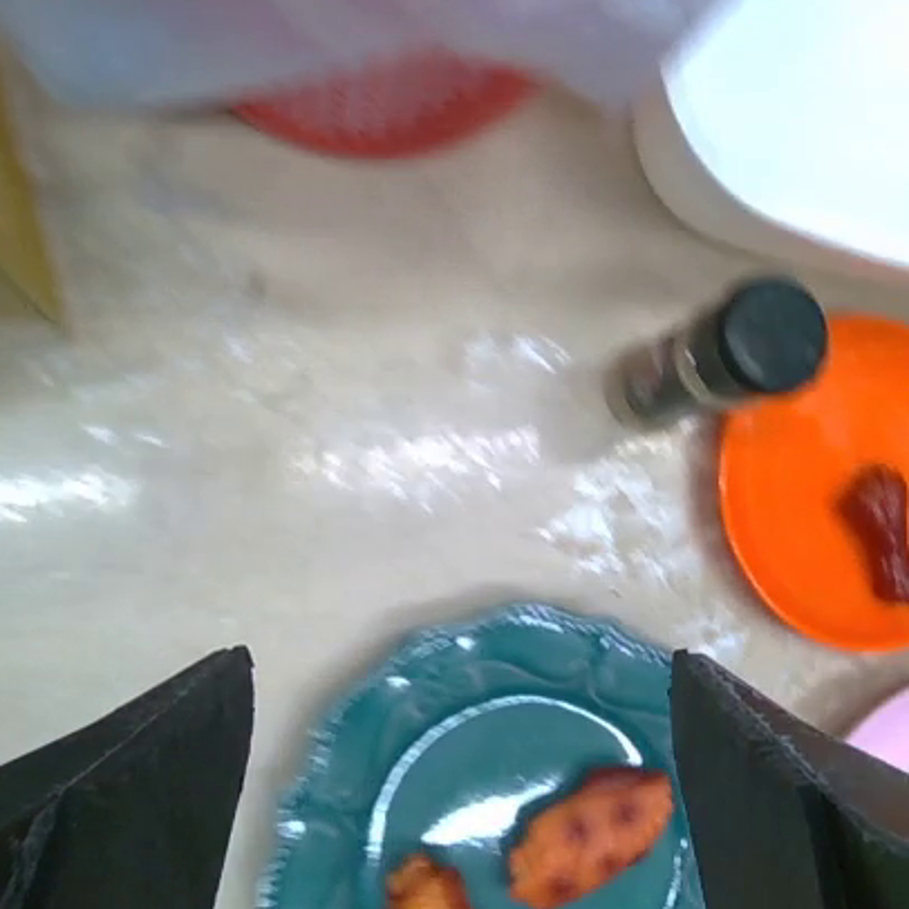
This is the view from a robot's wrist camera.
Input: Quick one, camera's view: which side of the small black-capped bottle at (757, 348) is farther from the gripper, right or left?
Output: Right.
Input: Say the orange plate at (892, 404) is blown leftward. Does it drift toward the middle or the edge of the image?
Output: The middle.
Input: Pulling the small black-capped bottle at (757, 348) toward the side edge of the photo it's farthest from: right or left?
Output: Left.
